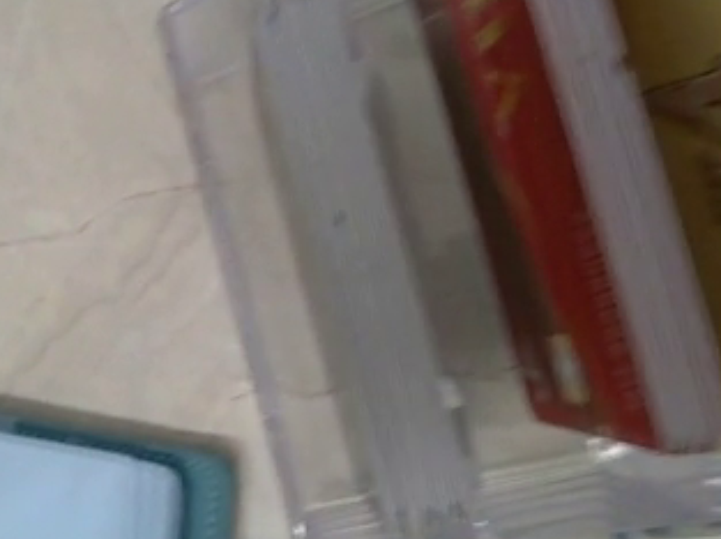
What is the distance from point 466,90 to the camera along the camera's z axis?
0.522ft

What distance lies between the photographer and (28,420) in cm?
21.8

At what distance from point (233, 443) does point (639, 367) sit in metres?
0.110

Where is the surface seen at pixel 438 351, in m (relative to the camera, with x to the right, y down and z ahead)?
(0.016, 0.017, 0.194)

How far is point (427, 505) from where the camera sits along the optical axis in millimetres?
196

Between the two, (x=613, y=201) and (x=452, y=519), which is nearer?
(x=613, y=201)

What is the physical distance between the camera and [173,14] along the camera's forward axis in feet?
0.680

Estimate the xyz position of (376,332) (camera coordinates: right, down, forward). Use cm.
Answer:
(0.3, 1.4, 19.7)

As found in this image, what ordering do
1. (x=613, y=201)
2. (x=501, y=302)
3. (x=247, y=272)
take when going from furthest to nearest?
(x=247, y=272) → (x=501, y=302) → (x=613, y=201)

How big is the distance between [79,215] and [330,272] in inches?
2.56

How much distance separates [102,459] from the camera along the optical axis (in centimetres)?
20.5

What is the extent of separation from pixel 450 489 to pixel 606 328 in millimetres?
78

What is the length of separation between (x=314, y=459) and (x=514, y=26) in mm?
109

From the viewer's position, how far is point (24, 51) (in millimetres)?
217

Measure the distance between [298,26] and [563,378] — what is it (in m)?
0.097

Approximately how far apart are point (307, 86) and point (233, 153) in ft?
0.073

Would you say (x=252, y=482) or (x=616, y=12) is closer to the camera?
(x=616, y=12)

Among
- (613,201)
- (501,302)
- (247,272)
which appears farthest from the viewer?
(247,272)

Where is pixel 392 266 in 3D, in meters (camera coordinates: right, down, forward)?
(0.006, -0.001, 0.196)

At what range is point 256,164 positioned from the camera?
0.203 meters

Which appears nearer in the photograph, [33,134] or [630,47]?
[630,47]

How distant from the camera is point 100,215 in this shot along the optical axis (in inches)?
8.38

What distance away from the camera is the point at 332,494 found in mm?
200
